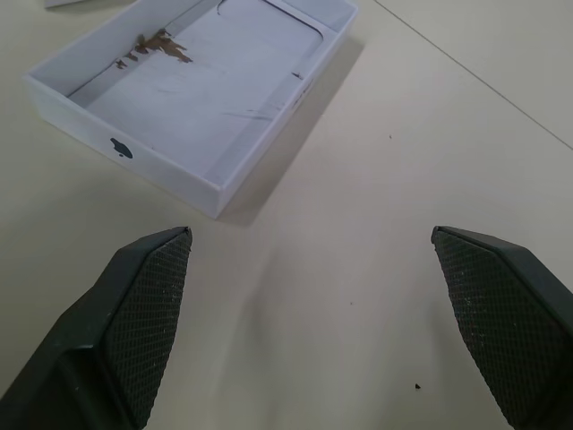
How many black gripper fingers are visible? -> There are two black gripper fingers visible.
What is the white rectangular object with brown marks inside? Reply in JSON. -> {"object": "shallow open box"}
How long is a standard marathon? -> About 42.2 kilometres
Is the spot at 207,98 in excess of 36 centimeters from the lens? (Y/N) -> N
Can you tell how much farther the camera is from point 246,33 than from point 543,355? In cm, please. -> about 18.6 centimeters
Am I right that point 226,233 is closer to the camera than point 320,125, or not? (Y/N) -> Y
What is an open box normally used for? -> It is used for holding or packaging things.
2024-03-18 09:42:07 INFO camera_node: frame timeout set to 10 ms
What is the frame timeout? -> The frame timeout is 10 ms.
